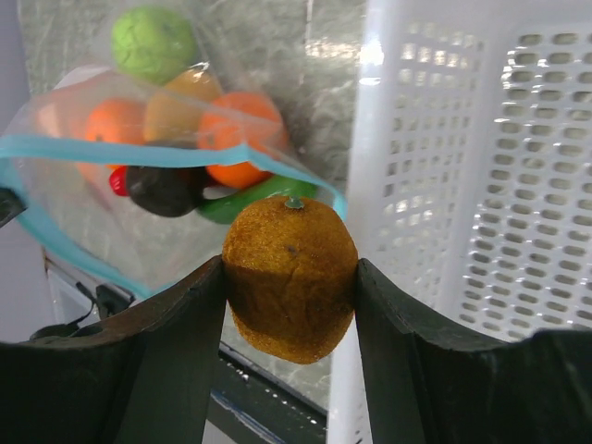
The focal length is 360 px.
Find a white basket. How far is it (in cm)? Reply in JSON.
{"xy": [469, 191], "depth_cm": 23.3}
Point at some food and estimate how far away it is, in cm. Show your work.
Position in the image: (289, 253)
Edges: (281, 357), (295, 199)
Size in the image = sqrt((295 - 281)^2 + (357 - 199)^2) = 159 px
Actual size ≈ 6.0 cm
Depth = focal length * actual size / size in the image = 360 * 6.0 / 159 = 13.6 cm
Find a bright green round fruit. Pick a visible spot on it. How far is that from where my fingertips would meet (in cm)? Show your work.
Where the fingertips would meet: pixel (290, 265), depth ≈ 14.9 cm
Bright green round fruit: pixel (153, 39), depth ≈ 29.8 cm
Ahead = object depth - fingertip depth = 29.8 - 14.9 = 14.9 cm
Right of the fingertips ≈ -11.9 cm
Down from the fingertips ≈ -16.8 cm
Straight-line distance = sqrt(ahead^2 + right^2 + down^2) = sqrt(14.9^2 + (-11.9)^2 + (-16.8)^2) = 25.4 cm
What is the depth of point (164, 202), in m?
0.297
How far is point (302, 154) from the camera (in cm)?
30.8
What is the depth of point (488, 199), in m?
0.231
